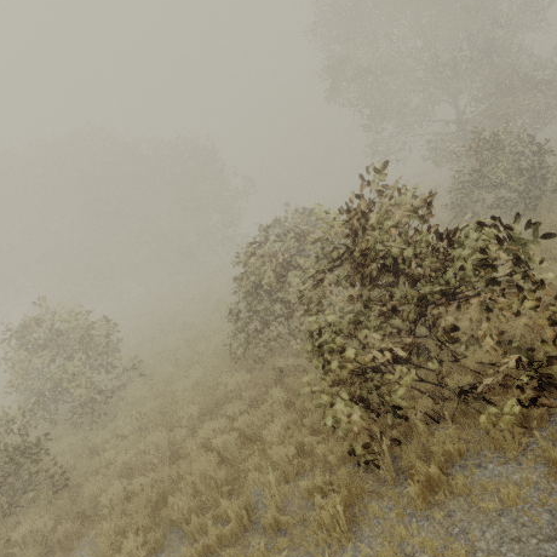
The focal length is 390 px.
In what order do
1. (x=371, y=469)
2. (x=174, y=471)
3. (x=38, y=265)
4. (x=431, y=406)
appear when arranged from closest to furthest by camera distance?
(x=371, y=469) < (x=431, y=406) < (x=174, y=471) < (x=38, y=265)

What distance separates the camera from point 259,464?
6633 millimetres

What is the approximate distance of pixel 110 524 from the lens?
19.3ft

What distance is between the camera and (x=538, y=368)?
5240 millimetres

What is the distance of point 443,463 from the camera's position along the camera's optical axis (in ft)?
16.3

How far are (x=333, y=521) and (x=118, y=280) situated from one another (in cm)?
3141

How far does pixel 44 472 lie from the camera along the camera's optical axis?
26.2 ft

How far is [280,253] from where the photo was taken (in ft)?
30.8

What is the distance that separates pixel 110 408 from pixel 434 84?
24389 mm

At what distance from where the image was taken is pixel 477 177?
45.7ft

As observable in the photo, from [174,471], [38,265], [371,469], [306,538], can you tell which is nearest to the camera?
[306,538]

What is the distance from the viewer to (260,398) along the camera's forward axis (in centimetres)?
863

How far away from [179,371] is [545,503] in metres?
9.93

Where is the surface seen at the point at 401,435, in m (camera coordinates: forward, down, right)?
(5.94, 2.25, 1.74)

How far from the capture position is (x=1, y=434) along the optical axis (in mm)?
7326

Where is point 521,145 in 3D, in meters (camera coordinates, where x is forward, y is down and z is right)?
(13.36, -4.46, 8.03)

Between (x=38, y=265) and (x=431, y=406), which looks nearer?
(x=431, y=406)

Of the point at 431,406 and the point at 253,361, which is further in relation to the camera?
the point at 253,361

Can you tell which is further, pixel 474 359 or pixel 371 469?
pixel 474 359

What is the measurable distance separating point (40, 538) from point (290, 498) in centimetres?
434

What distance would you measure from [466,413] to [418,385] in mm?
930
